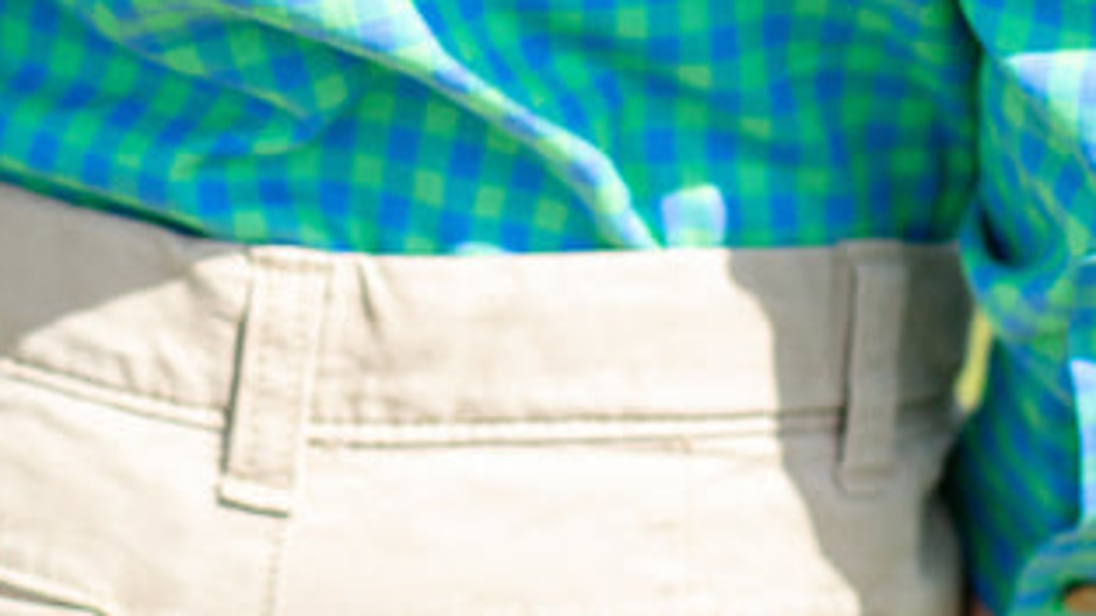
Question: How long is the belt loop near (873,362) at its longest point? Tell me briefly.
Answer: The estimate for the length of the belt loop near (873,362) is 5.0 cm.

Question: Teleop here, how wide is the belt loop near (873,362) so I can set the jaws? Tell me briefly.
Answer: To grasp the belt loop near (873,362), the gripper must open about 1.1 cm.

